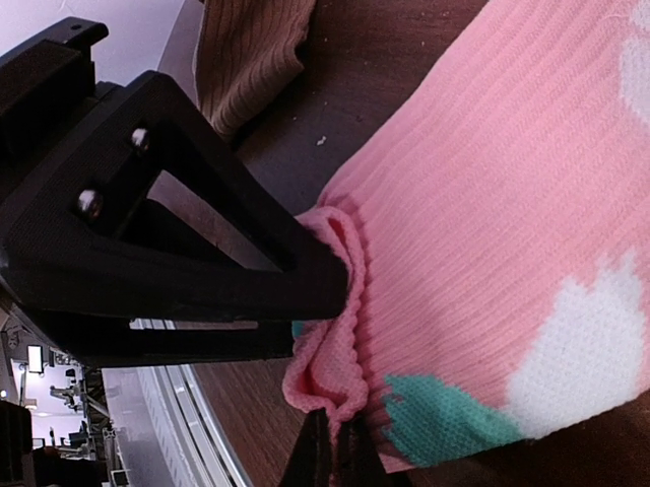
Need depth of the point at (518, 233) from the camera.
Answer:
6 centimeters
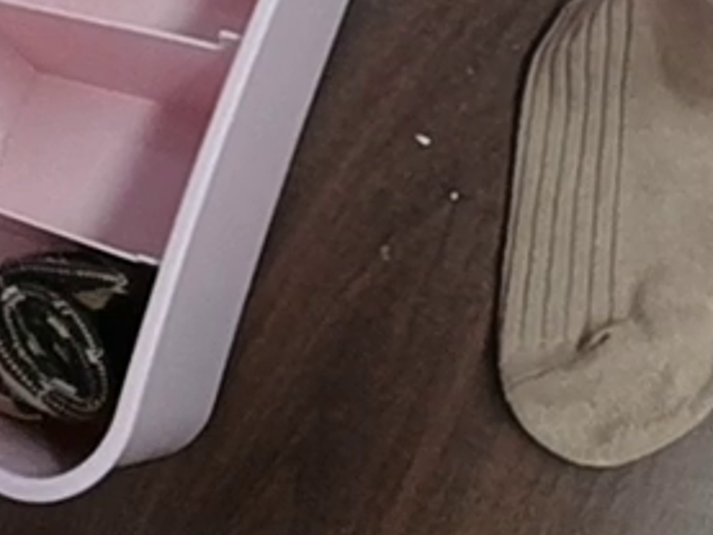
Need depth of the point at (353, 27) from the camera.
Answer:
29 centimeters
